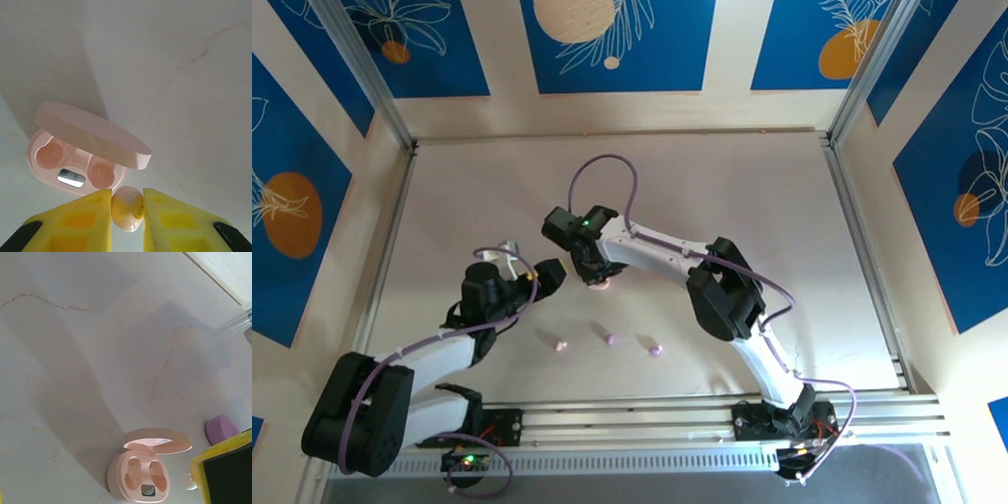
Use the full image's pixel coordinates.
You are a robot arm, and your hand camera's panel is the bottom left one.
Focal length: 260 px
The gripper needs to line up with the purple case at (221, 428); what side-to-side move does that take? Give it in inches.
The lateral offset of the purple case at (221, 428) from the gripper fingertips is 4.4 inches right.
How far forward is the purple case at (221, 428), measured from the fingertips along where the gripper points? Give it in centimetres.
The fingertips would draw even with the purple case at (221, 428) after a forward move of 19.7 centimetres.
